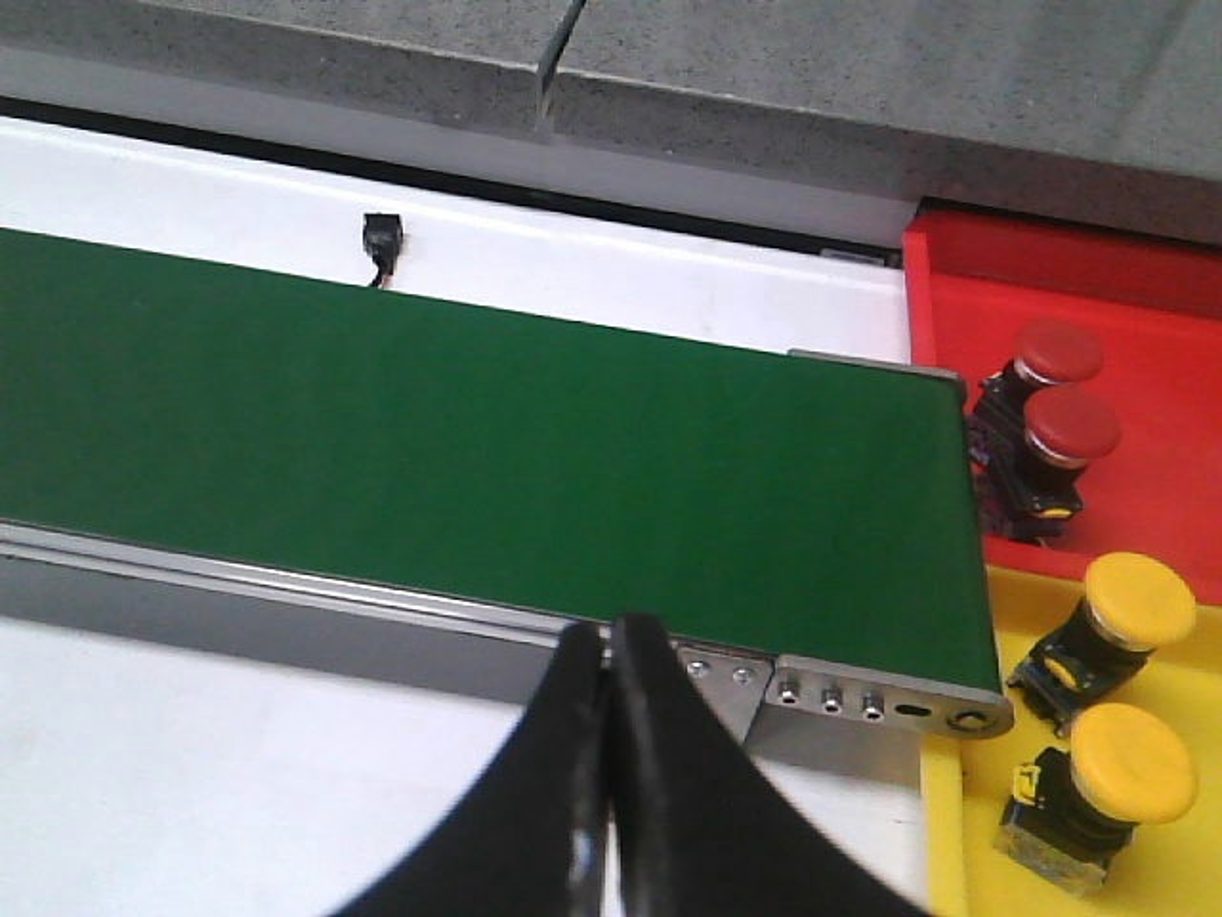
Estimate the yellow button at <1135, 772>'s real width, not how big it looks in the image.
Options: 24 centimetres | 13 centimetres | 4 centimetres | 7 centimetres
4 centimetres
When you look at this photo, can you tell me which of the two, the yellow button at <1135, 772> or the red plastic tray at <986, 276>, is positioned farther away from the camera that took it?
Options: the red plastic tray | the yellow button
the red plastic tray
what depth is the yellow tray at <1169, 874> at
Options: 19 centimetres | 34 centimetres
34 centimetres
